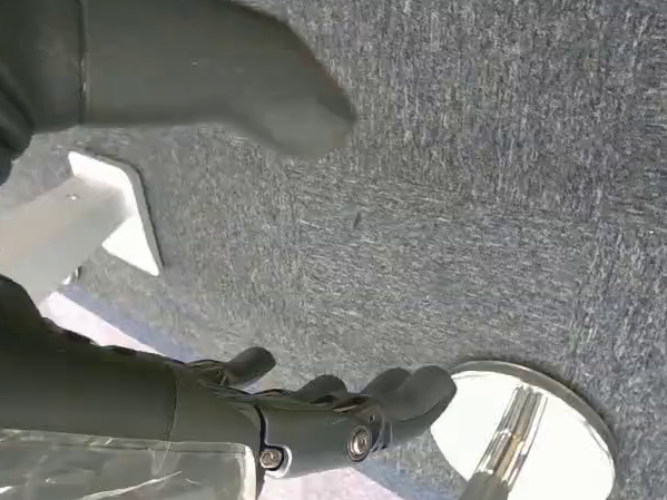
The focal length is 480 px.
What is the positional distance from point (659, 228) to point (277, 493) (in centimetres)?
132.7

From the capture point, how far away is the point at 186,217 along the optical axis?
44.65 inches

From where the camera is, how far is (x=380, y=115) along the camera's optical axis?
0.72m

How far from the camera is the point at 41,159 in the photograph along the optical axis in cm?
143.9

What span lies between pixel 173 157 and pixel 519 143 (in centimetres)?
73.9

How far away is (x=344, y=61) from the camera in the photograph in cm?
71.0

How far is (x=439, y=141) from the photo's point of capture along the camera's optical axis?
26.85 inches

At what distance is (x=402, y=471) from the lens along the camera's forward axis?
108.2 centimetres

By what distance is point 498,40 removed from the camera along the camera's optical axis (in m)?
0.58

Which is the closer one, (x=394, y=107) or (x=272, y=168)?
(x=394, y=107)

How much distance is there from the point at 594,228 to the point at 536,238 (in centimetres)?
7.4

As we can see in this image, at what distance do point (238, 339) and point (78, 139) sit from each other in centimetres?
68.0

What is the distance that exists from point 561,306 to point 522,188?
18.4 cm

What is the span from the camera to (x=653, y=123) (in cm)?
53.0

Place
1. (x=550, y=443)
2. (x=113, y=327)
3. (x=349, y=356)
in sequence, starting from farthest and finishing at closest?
(x=113, y=327) > (x=349, y=356) > (x=550, y=443)

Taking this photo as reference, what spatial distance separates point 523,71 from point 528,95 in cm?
2.8

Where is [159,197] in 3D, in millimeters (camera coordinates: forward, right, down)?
(1162, -422, -127)

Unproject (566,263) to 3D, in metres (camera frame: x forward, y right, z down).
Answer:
(0.656, 0.315, 0.018)

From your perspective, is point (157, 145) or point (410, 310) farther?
point (157, 145)

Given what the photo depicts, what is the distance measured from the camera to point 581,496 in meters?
0.77

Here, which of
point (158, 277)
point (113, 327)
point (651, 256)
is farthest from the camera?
point (113, 327)

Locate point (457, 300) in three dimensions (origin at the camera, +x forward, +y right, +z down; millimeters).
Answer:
(790, 201, 82)
